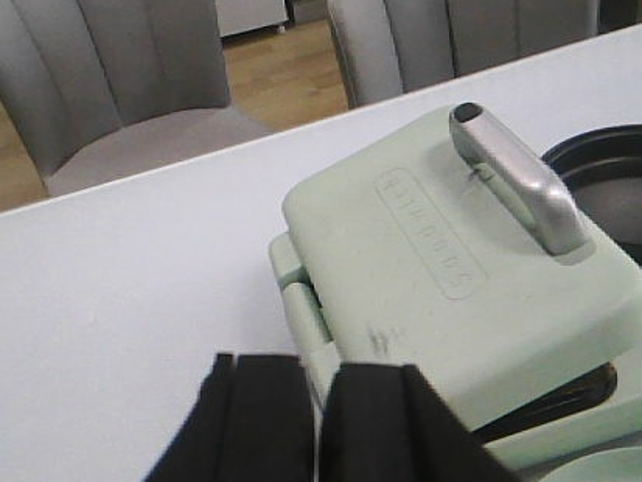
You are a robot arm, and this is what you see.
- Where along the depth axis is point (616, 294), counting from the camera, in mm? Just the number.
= 394
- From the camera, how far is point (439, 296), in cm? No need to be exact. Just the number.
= 44
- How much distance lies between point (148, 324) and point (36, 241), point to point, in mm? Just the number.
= 212
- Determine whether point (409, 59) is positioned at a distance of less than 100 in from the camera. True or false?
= True.
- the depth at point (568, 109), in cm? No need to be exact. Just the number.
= 83
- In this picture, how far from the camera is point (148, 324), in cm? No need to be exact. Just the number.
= 65
